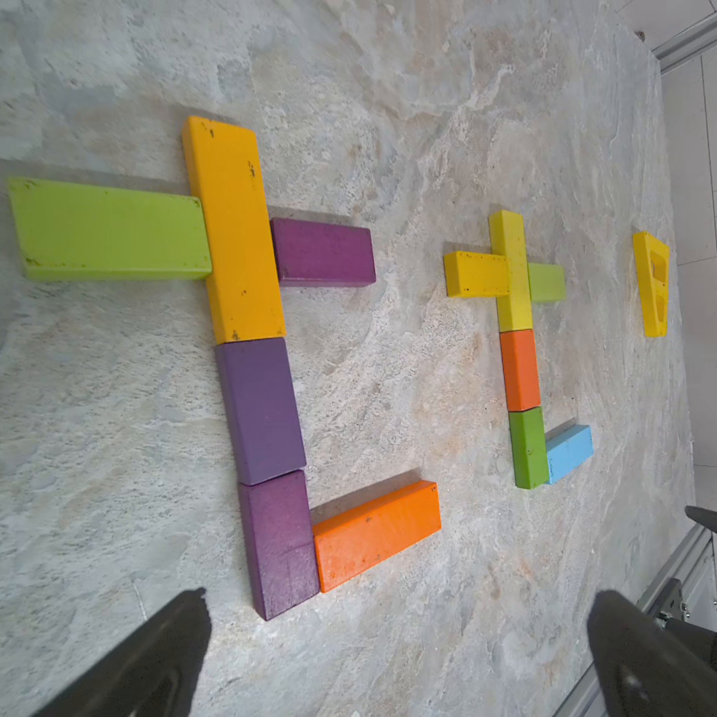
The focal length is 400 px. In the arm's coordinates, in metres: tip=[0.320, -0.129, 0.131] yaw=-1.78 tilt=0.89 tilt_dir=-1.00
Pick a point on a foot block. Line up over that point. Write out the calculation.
Foot block: pixel (388, 524)
Spot straight below the gripper: (233, 519)
Gap right in the picture: about 0.080 m
Gap up in the picture: about -0.013 m
Picture right, in the arm's axes = (cos(yaw), sin(yaw)) = (cos(-1.78), sin(-1.78)) = (-0.208, -0.978)
Picture up, in the arm's axes = (-sin(yaw), cos(yaw)) = (0.978, -0.208)
Move = gap right * picture right + gap up * picture up = 0.080 * (-0.208, -0.978) + (-0.013) * (0.978, -0.208) = (-0.029, -0.076) m
Goal = tip + move = (0.320, -0.129) + (-0.029, -0.076) = (0.291, -0.205) m
Distance to move = sqrt((-0.029)^2 + (-0.076)^2) = 0.081 m
Lined up before the move (within 0.02 m)? 0.081 >= 0.02, so no
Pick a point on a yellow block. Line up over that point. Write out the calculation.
Yellow block: pixel (220, 147)
Spot straight below the gripper: (233, 519)
Gap right in the picture: about -0.018 m
Gap up in the picture: about 0.152 m
Picture right, in the arm's axes = (cos(yaw), sin(yaw)) = (cos(-1.78), sin(-1.78)) = (-0.208, -0.978)
Picture up, in the arm's axes = (-sin(yaw), cos(yaw)) = (0.978, -0.208)
Move = gap right * picture right + gap up * picture up = -0.018 * (-0.208, -0.978) + 0.152 * (0.978, -0.208) = (0.152, -0.014) m
Goal = tip + move = (0.320, -0.129) + (0.152, -0.014) = (0.472, -0.143) m
Distance to move = sqrt(0.152^2 + (-0.014)^2) = 0.153 m
Lined up before the move (within 0.02 m)? 0.153 >= 0.02, so no
